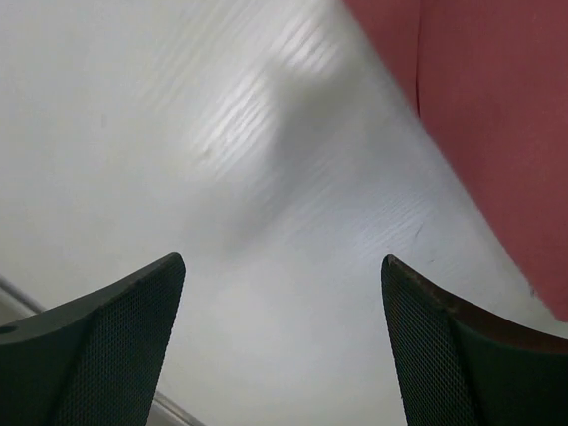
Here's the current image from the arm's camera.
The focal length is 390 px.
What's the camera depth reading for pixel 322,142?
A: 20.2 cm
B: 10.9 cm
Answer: A
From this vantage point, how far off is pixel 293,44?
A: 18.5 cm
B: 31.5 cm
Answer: A
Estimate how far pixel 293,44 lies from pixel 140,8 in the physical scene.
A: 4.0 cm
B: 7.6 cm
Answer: B
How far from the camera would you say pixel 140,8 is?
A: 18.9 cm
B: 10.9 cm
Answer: A
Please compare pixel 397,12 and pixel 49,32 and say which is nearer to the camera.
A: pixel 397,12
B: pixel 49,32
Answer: A
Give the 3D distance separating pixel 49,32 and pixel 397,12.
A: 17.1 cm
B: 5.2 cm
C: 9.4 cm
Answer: A
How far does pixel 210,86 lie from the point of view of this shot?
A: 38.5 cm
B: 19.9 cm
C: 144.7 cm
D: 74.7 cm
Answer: B
